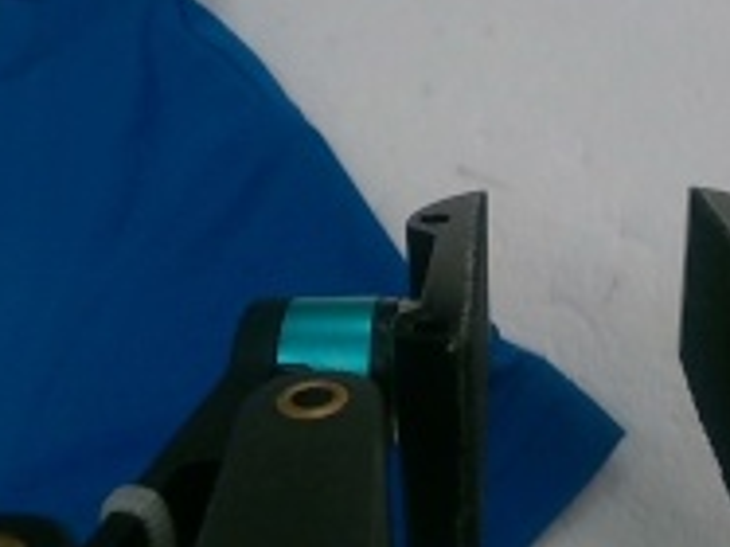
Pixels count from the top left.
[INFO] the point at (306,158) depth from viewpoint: 19.2cm
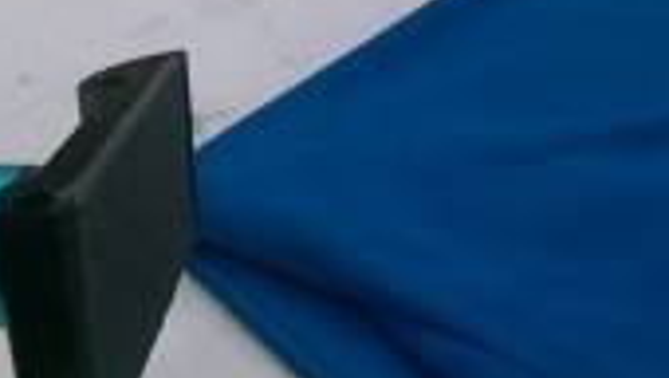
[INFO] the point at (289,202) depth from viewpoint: 23.2cm
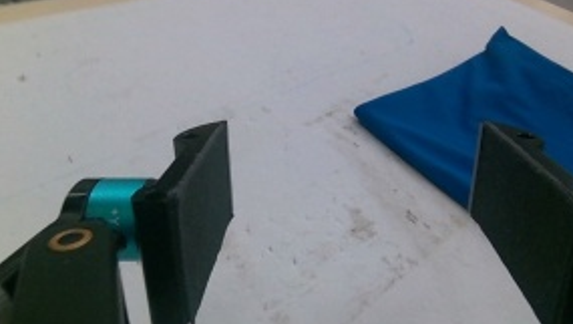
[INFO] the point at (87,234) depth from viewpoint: 7.1cm
